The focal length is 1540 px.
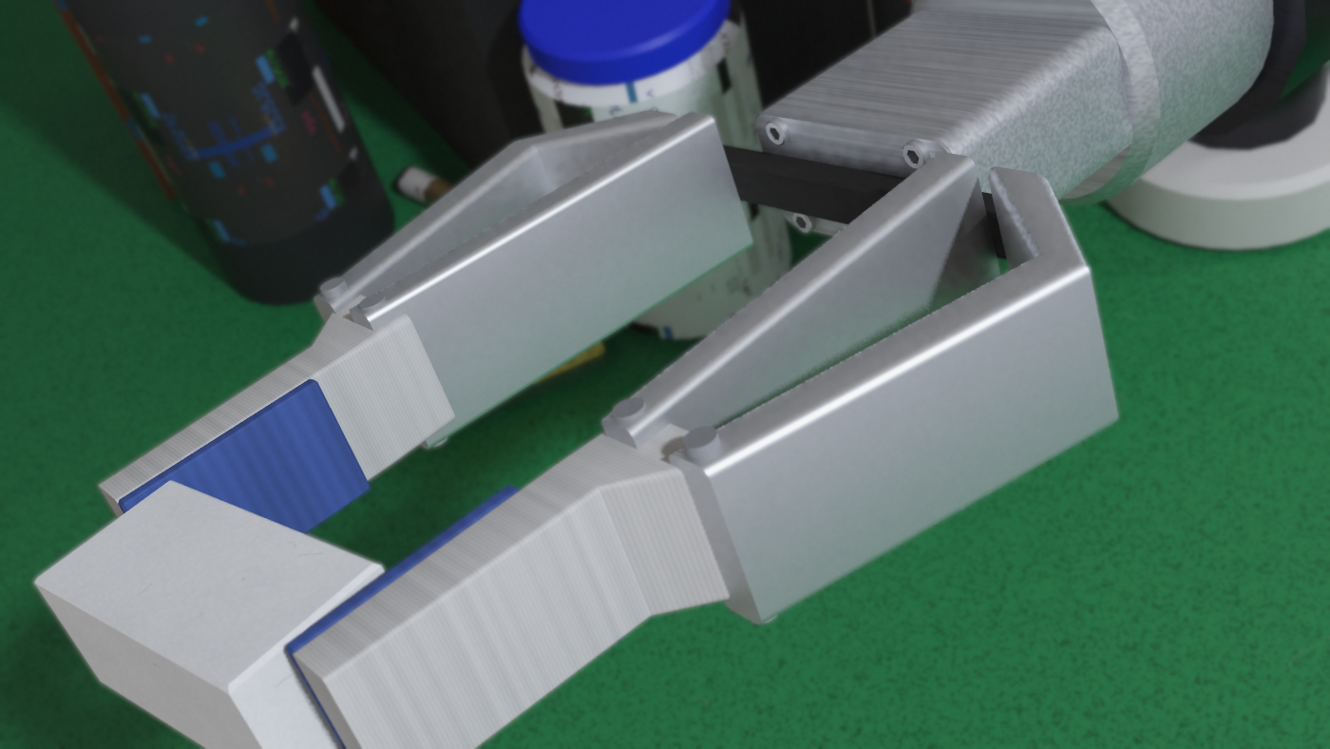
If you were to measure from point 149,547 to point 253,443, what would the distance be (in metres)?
0.03

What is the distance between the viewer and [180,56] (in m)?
0.62

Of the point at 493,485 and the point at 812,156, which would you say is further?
the point at 493,485

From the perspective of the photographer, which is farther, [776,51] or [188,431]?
[776,51]

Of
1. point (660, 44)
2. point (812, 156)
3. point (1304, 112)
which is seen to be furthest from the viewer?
point (1304, 112)

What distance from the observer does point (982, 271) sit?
0.24 m

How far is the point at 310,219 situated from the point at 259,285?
47mm

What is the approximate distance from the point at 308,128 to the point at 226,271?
9.4 cm

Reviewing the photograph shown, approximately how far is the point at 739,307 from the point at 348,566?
45.6 cm

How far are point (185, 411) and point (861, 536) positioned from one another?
551mm

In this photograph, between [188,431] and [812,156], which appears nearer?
[188,431]

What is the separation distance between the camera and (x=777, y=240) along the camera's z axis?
2.119 ft

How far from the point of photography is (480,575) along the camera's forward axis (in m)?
0.19

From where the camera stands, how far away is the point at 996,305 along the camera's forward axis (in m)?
0.20

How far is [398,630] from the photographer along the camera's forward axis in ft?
0.60

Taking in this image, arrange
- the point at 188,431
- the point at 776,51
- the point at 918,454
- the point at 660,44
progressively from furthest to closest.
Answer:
the point at 776,51 > the point at 660,44 > the point at 188,431 > the point at 918,454

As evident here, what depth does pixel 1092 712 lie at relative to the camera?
1.660 feet

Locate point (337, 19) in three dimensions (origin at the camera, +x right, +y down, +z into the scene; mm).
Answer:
(-184, -200, 867)

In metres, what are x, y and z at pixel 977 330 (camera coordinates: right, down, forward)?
(0.040, -0.006, 0.196)

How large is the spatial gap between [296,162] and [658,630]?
27.1 centimetres

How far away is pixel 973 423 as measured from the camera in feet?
0.66

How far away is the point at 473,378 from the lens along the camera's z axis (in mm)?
268

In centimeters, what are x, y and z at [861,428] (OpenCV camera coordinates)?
(2.5, 0.7, 19.4)
